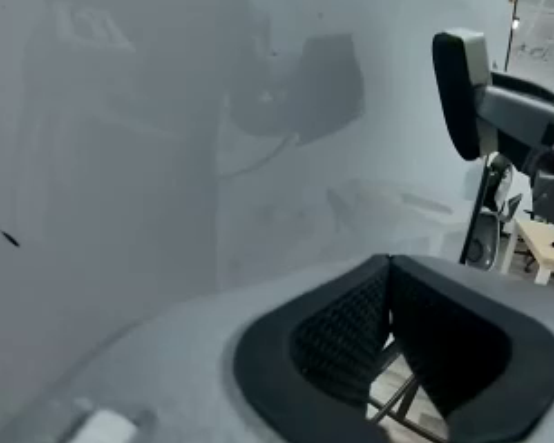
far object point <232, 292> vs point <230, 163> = point <232, 292>
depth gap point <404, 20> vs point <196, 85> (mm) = 67
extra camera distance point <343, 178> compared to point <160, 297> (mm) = 65
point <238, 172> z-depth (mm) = 217
